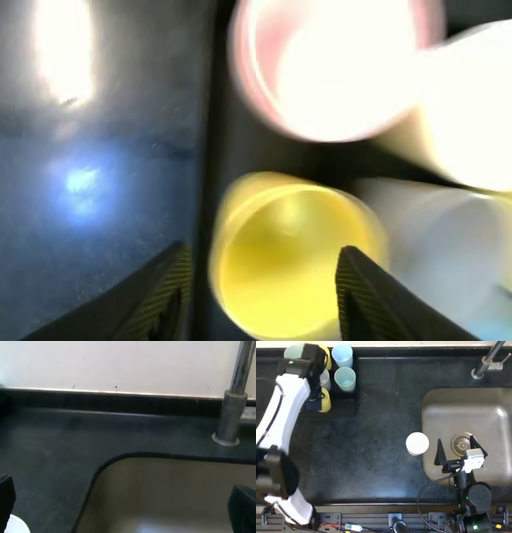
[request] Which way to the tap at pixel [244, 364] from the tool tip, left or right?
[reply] Right
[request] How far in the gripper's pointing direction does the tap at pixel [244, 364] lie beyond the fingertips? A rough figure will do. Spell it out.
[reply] Twenty-nine centimetres
